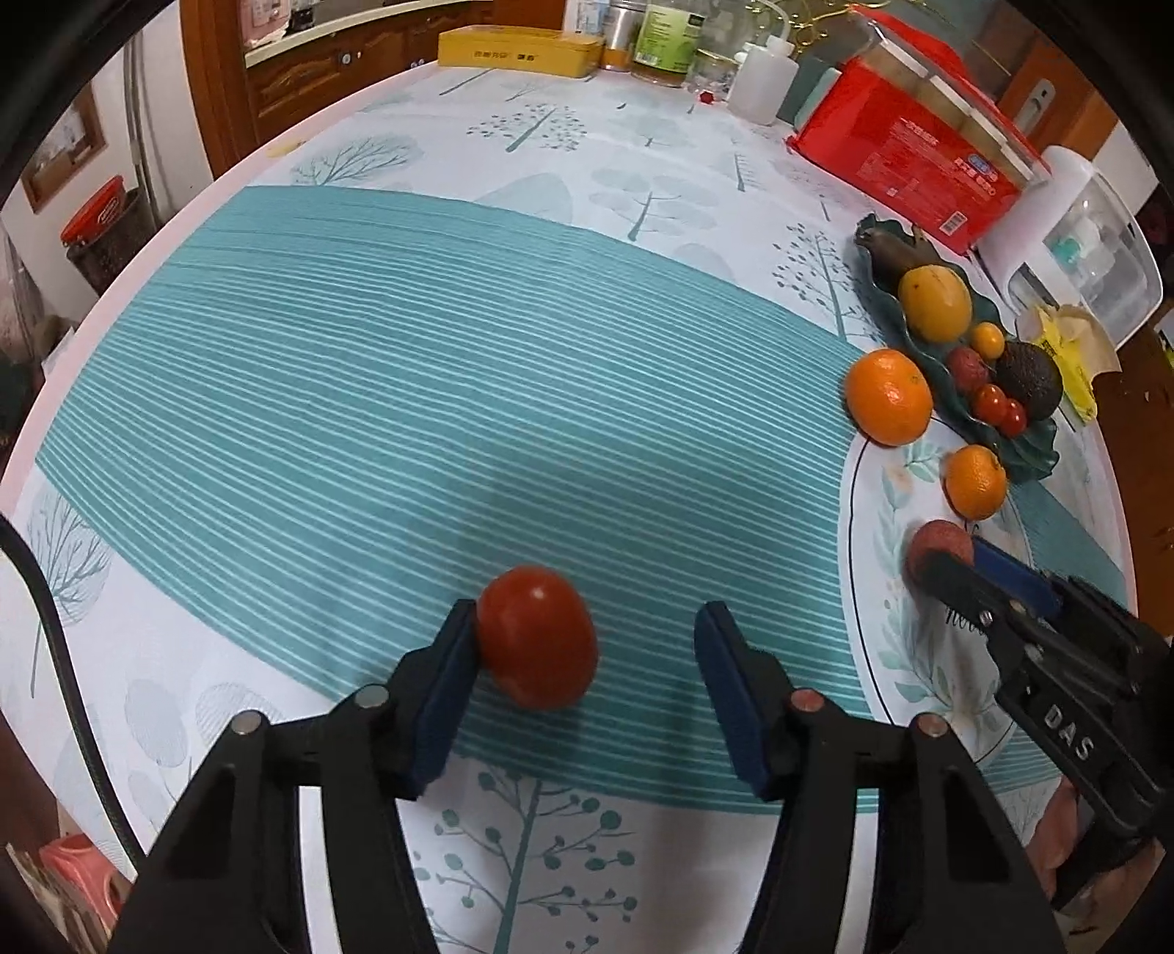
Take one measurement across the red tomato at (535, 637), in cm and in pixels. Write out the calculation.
Physical size: about 2.7 cm
Edges: (480, 648), (593, 626)
Size in the image = sqrt((593 - 480)^2 + (648 - 626)^2) = 115 px
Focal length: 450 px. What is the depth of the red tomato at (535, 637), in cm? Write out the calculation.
Distance = focal length * physical size / size in the image = 450 * 2.7 / 115 = 10.6 cm
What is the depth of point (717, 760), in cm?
11.8
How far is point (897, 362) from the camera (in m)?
0.16
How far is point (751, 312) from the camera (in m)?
0.20
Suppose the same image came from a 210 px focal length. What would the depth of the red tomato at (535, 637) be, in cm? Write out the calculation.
Distance = focal length * physical size / size in the image = 210 * 2.7 / 115 = 4.9 cm
